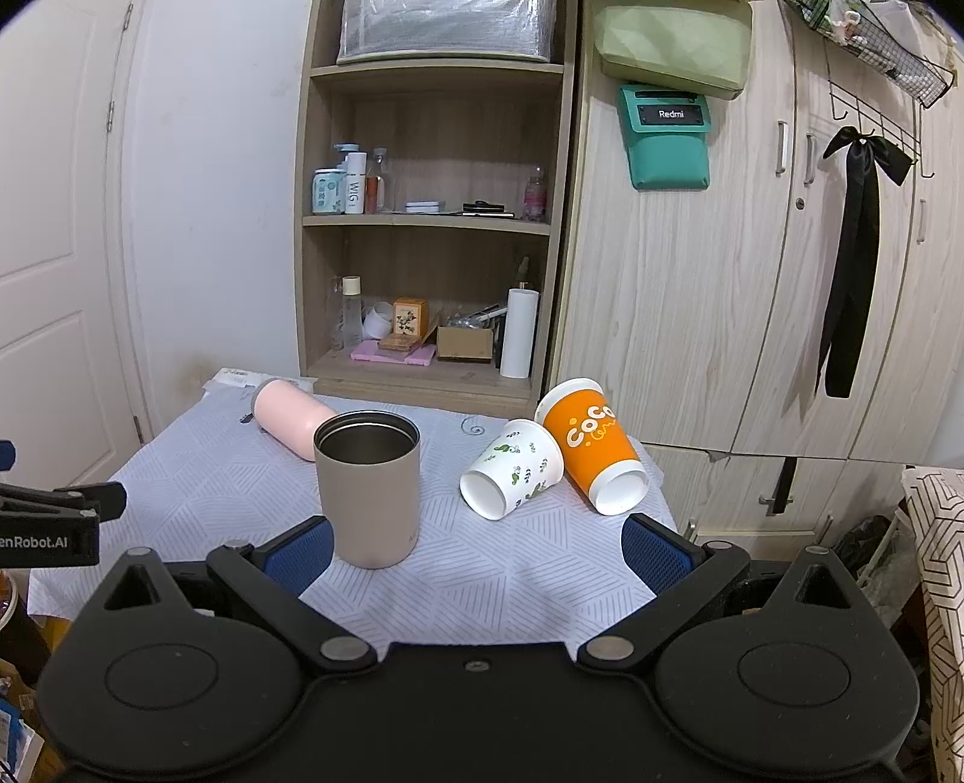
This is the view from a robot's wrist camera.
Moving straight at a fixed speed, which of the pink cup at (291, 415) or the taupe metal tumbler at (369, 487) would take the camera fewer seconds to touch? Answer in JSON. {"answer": "the taupe metal tumbler"}
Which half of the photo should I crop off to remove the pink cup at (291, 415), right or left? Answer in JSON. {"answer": "left"}
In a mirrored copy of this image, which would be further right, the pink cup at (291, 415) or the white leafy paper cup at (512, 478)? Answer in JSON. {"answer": "the pink cup"}
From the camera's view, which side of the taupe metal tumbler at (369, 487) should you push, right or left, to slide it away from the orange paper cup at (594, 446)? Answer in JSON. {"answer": "right"}
